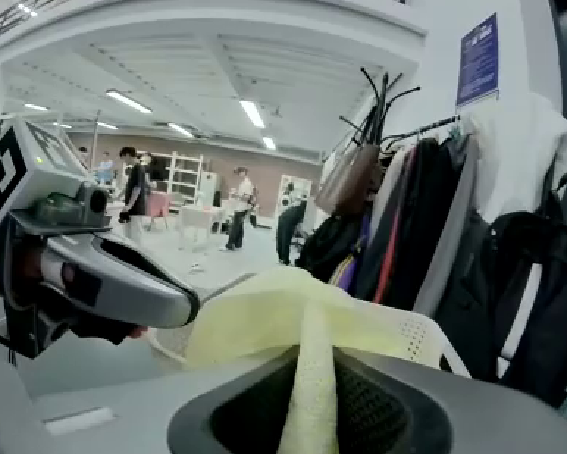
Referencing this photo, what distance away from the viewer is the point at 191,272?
10.326 ft

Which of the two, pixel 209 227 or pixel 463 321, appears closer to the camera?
pixel 463 321

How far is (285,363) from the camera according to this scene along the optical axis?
8.2 centimetres

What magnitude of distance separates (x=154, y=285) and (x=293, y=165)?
16.665ft

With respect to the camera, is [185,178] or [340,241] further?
[185,178]

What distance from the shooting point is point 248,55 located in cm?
228.6

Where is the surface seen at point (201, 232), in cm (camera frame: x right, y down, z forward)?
(-165.7, 11.4, 447.8)

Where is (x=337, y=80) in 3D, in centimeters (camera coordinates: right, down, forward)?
(61.6, -183.2, 243.2)

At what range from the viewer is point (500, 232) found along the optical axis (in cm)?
33.9

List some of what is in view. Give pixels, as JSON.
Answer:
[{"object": "yellow towel", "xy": [257, 303]}]

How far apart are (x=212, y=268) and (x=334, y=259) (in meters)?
2.927

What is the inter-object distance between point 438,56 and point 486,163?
1154 mm

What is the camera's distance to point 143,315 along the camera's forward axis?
0.122m

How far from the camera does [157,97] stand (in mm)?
3809

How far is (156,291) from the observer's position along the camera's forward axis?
0.126 meters

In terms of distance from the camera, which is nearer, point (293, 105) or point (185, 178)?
point (293, 105)

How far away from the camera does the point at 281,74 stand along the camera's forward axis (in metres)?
2.608

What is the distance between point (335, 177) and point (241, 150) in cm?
448.6
